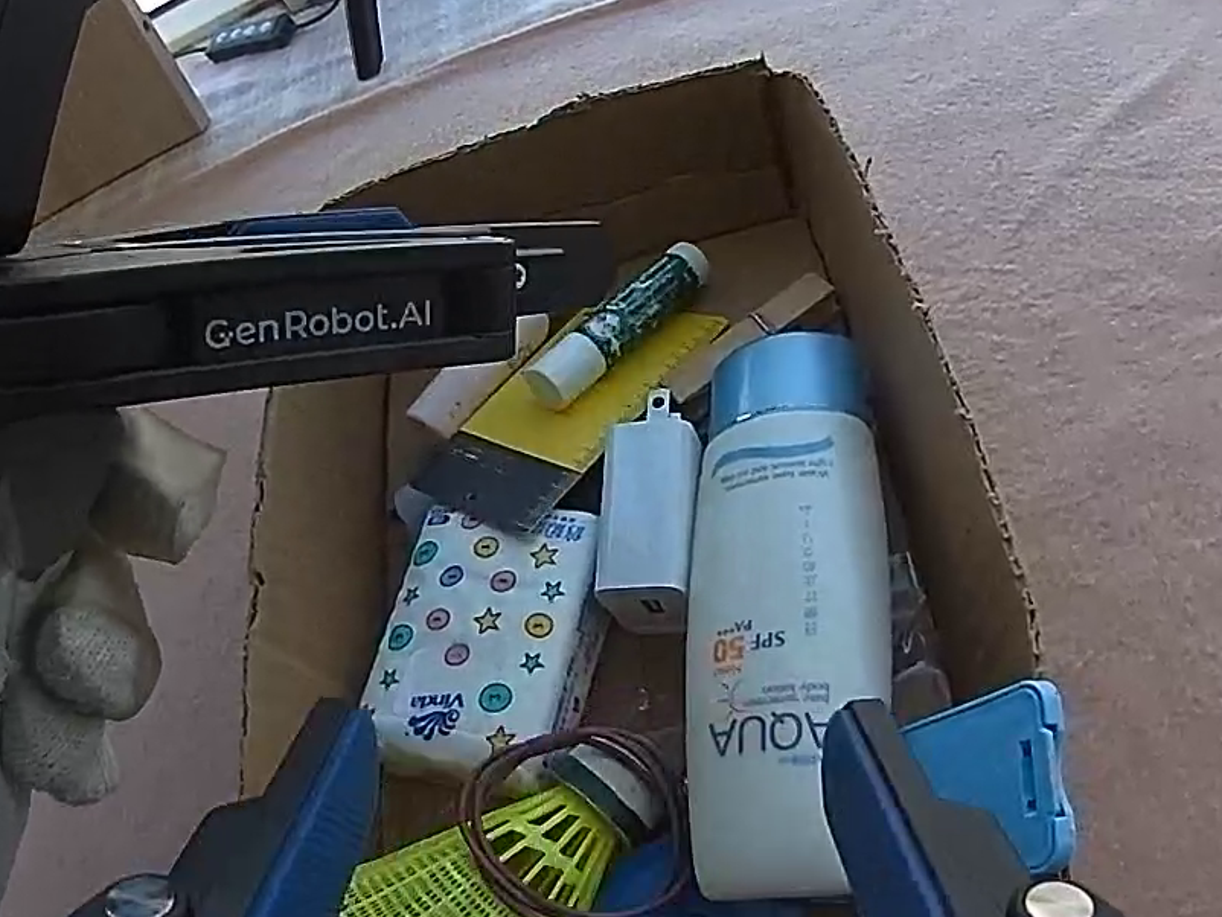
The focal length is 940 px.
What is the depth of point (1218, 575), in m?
0.210
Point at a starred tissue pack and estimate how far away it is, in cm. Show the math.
Location: (485, 658)
Edges: (455, 779), (514, 534)
Apparent size = sqrt((514 - 455)^2 + (779 - 534)^2) = 252 px
True size ≈ 6.5 cm
Depth = focal length * true size / apparent size = 940 * 6.5 / 252 = 24.2 cm
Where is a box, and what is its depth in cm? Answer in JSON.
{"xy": [739, 163], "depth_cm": 29.3}
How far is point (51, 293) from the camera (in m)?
0.109
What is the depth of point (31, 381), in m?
0.109
